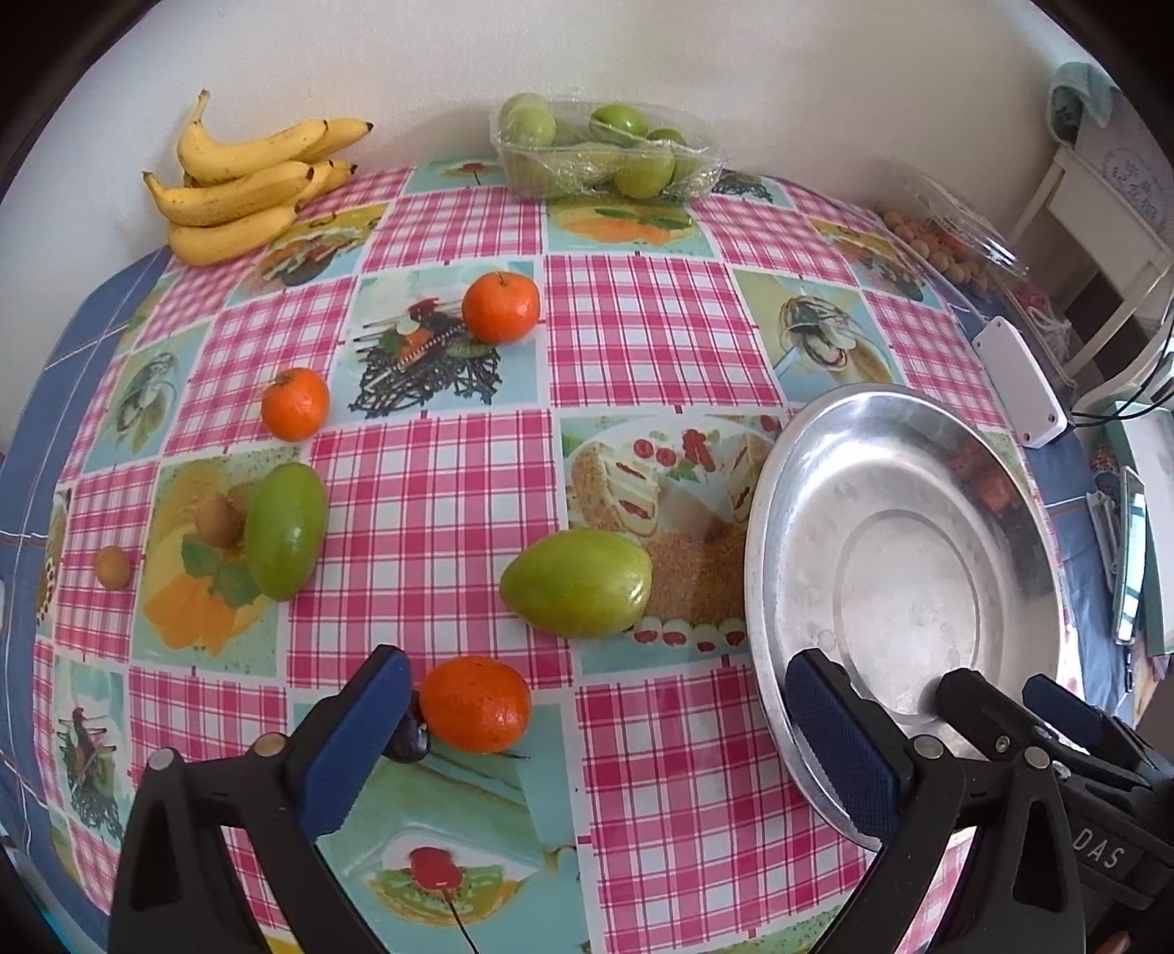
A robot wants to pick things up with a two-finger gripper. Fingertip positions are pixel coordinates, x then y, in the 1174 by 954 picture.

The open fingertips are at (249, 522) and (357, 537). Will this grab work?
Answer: Yes

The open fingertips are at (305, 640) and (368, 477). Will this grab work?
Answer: No

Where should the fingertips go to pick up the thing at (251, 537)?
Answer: [[268, 621], [333, 466]]

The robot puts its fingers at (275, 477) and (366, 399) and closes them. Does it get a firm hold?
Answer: No

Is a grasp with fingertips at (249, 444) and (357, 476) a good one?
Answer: No

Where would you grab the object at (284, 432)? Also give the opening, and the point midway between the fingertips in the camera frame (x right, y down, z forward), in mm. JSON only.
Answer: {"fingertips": [[261, 454], [346, 379]], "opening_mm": 59, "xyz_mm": [-147, -51, 189]}

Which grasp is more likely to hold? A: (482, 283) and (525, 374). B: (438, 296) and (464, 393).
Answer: A

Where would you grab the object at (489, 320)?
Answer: [[431, 313], [577, 341]]

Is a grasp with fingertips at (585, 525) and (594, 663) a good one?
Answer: Yes

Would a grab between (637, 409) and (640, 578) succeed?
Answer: No

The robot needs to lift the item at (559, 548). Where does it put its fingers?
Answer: [[571, 669], [573, 520]]

